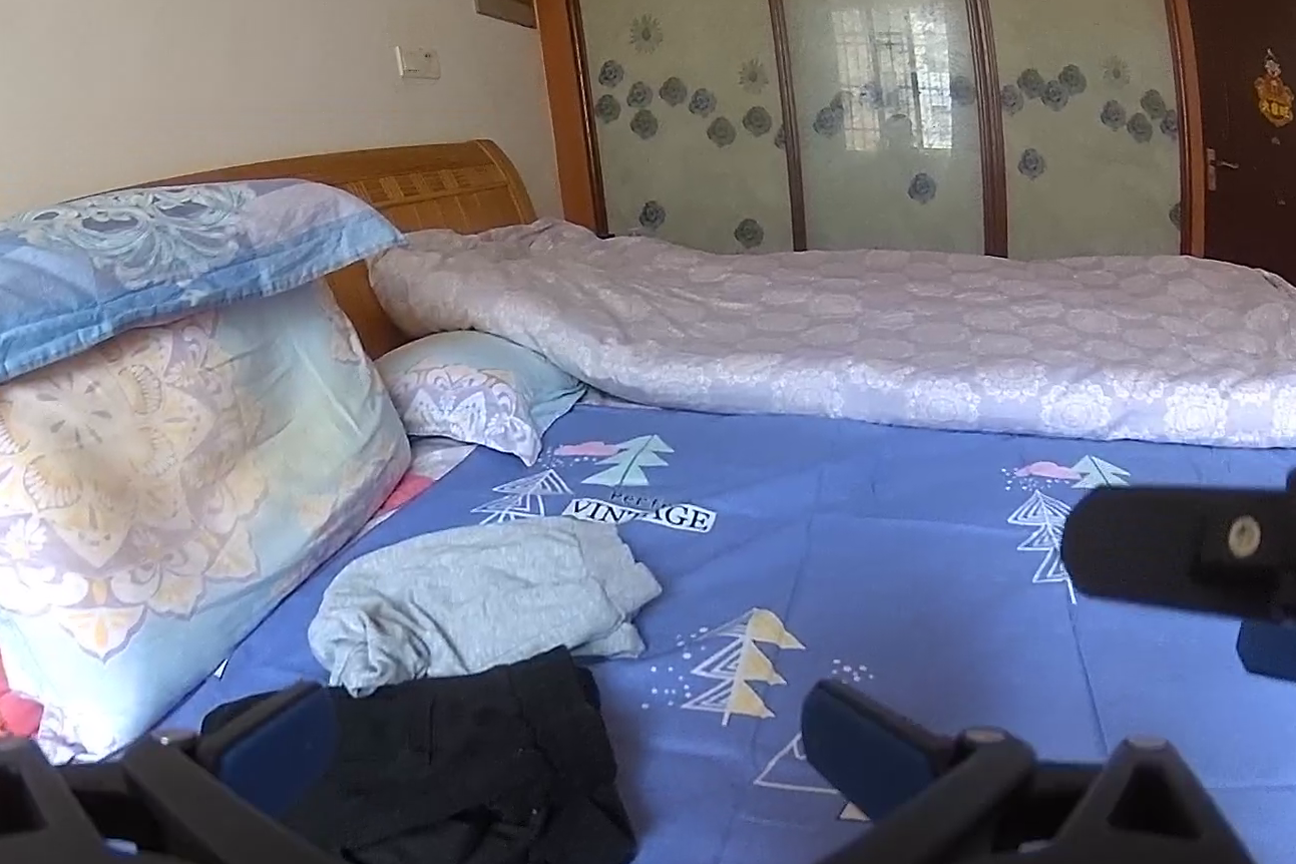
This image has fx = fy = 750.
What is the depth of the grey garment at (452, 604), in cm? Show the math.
Real size: about 28.3 cm
Edges: (308, 624), (655, 577)
Size in the image = sqrt((655 - 308)^2 + (624 - 577)^2) = 350 px
Distance = focal length * real size / size in the image = 750 * 28.3 / 350 = 60.6 cm
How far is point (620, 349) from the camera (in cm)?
110.5
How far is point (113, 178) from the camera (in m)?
0.893
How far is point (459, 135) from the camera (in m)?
1.720
